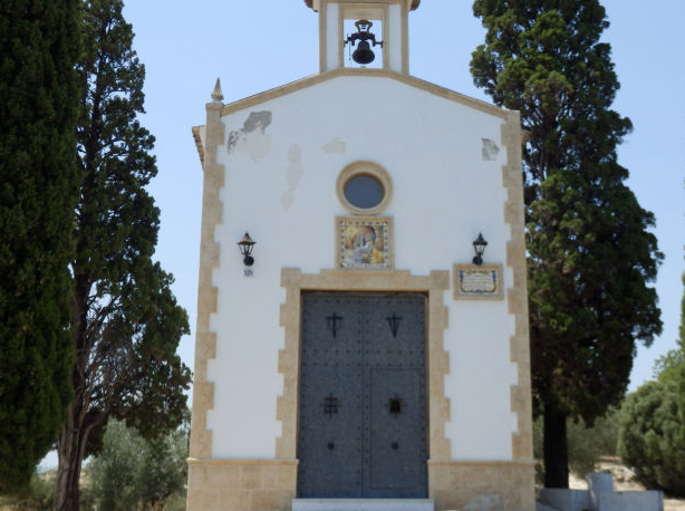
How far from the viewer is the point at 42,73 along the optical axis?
25.1ft

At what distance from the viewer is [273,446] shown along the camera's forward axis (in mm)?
11010

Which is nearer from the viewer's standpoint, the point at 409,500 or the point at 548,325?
the point at 409,500

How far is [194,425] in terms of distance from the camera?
1104 centimetres

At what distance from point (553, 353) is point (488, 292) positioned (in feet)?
14.2

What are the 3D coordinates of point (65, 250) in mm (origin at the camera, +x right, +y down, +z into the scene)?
(-2584, -47, 7546)

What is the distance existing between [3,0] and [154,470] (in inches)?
571

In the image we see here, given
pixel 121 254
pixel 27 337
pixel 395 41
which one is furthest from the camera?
pixel 121 254

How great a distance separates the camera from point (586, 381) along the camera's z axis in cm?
1499

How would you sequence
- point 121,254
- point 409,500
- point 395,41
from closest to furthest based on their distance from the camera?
point 409,500, point 395,41, point 121,254

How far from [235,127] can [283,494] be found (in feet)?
17.6

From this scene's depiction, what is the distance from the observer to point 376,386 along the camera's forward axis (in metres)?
11.5

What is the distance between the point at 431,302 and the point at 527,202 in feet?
20.6

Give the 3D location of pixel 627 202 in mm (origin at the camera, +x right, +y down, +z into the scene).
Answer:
(5658, -1052, 15812)

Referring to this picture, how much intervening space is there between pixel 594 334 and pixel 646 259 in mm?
1917

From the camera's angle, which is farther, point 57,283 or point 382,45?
point 382,45

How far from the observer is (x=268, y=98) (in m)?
12.3

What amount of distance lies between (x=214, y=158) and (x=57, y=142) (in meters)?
4.45

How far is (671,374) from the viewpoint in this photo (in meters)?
26.1

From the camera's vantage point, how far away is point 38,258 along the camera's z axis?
7.28 meters

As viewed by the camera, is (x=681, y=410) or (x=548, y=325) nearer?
(x=681, y=410)

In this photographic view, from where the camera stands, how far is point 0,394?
6909 mm

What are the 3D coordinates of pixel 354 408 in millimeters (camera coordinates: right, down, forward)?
(167, 2168, 11366)
